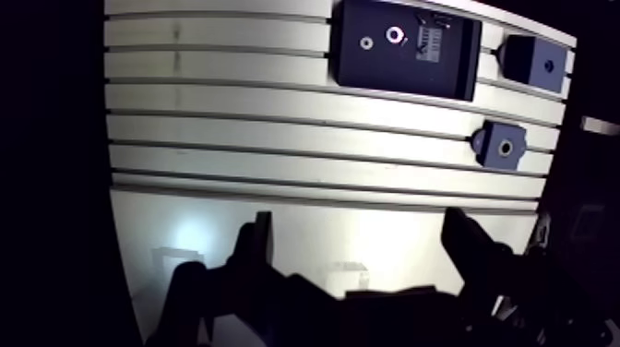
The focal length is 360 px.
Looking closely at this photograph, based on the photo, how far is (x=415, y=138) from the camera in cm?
53.0

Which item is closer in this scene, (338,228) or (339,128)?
(339,128)

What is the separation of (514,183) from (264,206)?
1.487 ft

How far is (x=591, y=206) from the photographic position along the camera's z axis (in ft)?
5.64

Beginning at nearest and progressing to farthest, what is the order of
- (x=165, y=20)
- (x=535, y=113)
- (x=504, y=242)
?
1. (x=165, y=20)
2. (x=535, y=113)
3. (x=504, y=242)

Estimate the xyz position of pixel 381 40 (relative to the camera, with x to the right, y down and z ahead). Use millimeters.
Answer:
(120, -194, 465)

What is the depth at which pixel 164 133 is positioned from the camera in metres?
0.52

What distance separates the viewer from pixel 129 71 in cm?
47.6

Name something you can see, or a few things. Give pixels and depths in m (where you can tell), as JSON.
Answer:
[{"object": "tabletop", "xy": [232, 101], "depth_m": 0.501}, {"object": "smaller ring", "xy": [366, 42]}, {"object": "dark tray", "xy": [369, 72], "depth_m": 0.483}, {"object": "blue cube", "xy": [535, 62], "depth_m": 0.413}, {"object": "bearing", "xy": [396, 34], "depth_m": 0.460}, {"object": "housing", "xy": [503, 146], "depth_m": 0.521}]

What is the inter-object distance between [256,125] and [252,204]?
123mm

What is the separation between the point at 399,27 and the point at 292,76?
171mm

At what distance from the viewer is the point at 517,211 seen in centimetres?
58.7

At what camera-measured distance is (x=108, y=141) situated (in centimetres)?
52.4

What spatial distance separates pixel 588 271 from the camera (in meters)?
1.93

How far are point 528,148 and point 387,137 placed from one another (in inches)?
11.19

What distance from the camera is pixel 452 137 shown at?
1.752ft

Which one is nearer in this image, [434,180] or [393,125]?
[393,125]

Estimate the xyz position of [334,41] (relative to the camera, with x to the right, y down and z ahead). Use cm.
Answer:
(5.3, -19.1, 47.4)
